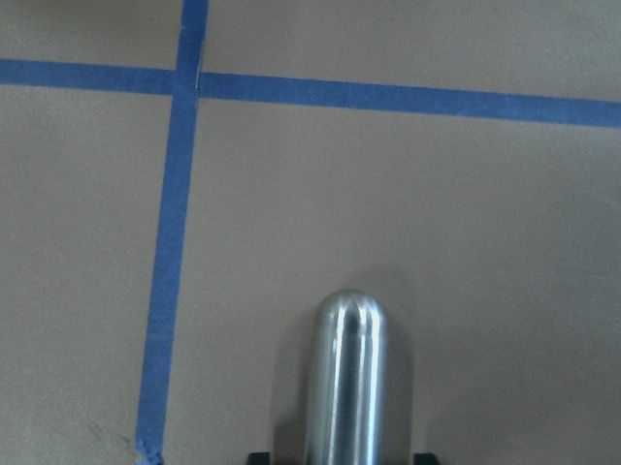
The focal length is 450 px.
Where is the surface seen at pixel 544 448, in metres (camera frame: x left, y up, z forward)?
(-0.080, -0.073, 0.153)

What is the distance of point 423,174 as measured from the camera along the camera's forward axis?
161mm

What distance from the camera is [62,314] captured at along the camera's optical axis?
0.160 m

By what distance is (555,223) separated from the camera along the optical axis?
0.159m

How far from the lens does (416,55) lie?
0.541 ft

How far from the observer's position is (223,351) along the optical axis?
15.8 centimetres

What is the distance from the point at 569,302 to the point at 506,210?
38 millimetres

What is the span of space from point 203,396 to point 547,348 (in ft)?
0.395

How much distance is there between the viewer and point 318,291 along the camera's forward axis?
0.159 meters

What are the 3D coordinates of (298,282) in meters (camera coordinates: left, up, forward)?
(0.004, -0.017, 0.159)

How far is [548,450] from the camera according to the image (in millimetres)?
153

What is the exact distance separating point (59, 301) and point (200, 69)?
0.322 ft

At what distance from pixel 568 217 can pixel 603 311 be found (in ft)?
0.114

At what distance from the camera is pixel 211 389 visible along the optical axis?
157mm

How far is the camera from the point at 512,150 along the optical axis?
0.529 ft

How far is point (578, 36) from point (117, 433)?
0.715 ft

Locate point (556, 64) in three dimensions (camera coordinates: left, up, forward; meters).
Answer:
(-0.089, 0.062, 0.163)

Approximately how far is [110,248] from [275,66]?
0.089 m
